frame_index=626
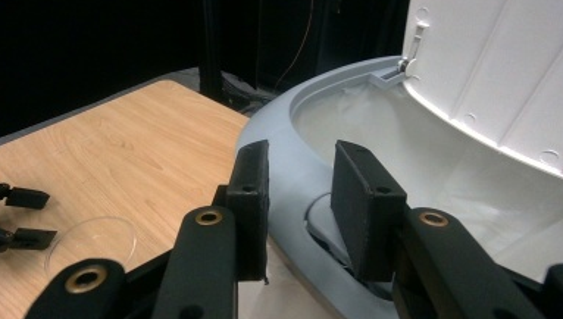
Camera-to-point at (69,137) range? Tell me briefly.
52 centimetres from the camera.
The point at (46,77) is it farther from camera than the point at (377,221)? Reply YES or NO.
YES
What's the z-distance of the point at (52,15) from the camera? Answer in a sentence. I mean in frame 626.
The point at (52,15) sits about 106 centimetres away.
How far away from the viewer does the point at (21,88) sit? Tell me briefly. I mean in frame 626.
Looks like 110 centimetres.
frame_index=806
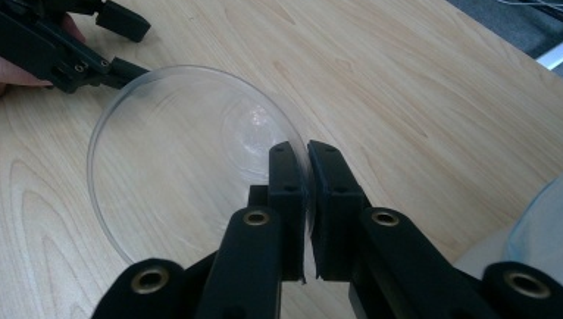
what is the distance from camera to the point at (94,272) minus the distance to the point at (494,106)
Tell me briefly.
Roughly -12 centimetres.
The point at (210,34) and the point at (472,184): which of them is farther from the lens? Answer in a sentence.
The point at (210,34) is farther.
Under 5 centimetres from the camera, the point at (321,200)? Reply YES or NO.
NO
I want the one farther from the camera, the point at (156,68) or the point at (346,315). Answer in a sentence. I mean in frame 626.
The more distant is the point at (156,68).
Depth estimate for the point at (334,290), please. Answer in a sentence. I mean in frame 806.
The depth is 21 centimetres.
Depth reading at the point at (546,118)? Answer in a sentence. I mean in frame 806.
The point at (546,118) sits about 31 centimetres away.
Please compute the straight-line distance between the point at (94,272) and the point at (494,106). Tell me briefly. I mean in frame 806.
About 36 centimetres, straight-line.
